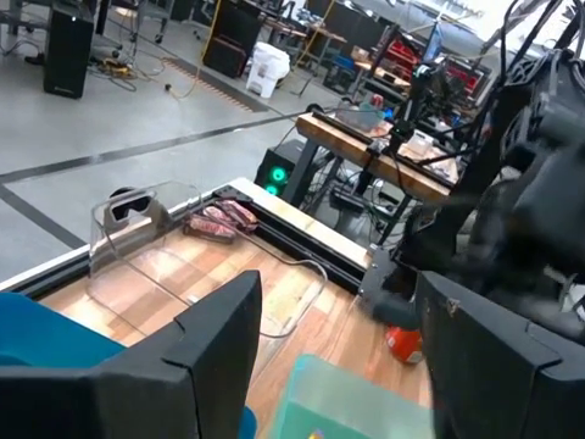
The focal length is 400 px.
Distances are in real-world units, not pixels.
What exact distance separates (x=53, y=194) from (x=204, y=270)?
1792mm

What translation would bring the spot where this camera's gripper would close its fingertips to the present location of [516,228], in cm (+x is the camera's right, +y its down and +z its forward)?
(12.4, -1.4, 12.9)

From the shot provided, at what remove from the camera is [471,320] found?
7.5 cm

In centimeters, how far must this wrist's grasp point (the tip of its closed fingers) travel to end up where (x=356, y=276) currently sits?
62.3

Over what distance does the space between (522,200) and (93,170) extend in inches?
98.28

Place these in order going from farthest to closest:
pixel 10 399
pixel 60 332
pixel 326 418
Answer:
1. pixel 326 418
2. pixel 60 332
3. pixel 10 399

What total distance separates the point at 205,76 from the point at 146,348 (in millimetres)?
5446

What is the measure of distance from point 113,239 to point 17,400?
0.541 m

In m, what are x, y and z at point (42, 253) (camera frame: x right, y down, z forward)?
(-1.031, 0.138, 1.652)

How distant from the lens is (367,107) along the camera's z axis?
2.129 metres

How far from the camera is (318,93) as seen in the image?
5.312 meters

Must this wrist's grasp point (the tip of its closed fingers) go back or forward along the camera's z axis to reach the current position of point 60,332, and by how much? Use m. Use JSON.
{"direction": "forward", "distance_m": 0.245}

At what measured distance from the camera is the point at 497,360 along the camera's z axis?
67 mm

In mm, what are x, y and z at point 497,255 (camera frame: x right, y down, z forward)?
(146, 26, 274)

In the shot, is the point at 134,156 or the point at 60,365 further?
the point at 134,156

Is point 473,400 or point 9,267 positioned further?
point 9,267

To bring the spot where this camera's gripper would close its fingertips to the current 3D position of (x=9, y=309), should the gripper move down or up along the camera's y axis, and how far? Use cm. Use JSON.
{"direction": "down", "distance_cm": 5.9}

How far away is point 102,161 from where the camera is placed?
97.05 inches

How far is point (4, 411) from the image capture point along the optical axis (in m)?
0.036

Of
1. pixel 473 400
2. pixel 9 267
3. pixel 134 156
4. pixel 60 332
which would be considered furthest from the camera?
pixel 134 156

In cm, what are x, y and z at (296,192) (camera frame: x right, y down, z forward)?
(2.5, -14.6, 211.5)

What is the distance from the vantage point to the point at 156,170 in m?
2.645

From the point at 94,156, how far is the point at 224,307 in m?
2.696

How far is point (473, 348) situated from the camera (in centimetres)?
7.5

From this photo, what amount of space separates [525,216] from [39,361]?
418mm

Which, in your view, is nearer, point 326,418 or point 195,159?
point 326,418

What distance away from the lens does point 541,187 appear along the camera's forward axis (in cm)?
21.7
